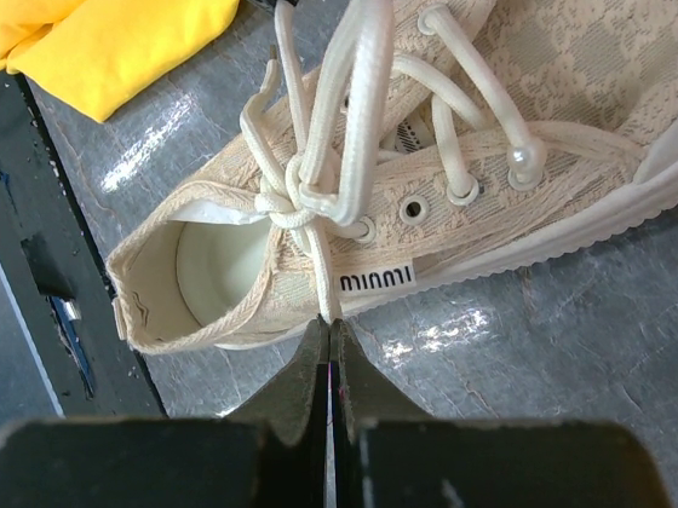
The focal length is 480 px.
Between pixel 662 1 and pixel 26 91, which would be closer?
pixel 662 1

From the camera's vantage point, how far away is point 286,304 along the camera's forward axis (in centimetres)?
15.5

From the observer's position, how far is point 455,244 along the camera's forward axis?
0.454 feet

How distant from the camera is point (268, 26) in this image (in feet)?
0.73

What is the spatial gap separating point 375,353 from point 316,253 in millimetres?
101

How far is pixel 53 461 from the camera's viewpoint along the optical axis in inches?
1.28

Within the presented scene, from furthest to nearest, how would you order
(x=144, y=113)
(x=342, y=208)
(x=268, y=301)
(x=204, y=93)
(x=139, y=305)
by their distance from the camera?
(x=144, y=113) > (x=204, y=93) > (x=139, y=305) > (x=268, y=301) > (x=342, y=208)

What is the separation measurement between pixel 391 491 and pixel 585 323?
16.5 centimetres

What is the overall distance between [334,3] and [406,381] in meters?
0.17

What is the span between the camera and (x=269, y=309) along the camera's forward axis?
0.515 ft

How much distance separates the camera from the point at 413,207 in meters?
0.14

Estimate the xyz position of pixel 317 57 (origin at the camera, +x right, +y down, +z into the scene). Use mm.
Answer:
(-9, -87, 211)

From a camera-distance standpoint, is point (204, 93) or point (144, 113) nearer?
point (204, 93)

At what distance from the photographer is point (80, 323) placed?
13.39 inches

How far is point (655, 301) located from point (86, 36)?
11.40 inches

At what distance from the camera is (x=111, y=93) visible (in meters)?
0.27

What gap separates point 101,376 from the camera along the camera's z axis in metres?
0.34

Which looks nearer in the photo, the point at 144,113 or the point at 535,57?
the point at 535,57

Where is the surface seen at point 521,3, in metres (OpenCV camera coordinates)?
(0.052, -0.071, 0.135)

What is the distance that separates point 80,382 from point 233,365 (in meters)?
0.16

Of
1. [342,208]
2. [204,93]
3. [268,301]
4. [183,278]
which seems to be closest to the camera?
[342,208]

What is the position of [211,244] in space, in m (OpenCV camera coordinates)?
(-0.055, -0.004, 0.204)

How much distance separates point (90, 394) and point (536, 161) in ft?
1.15
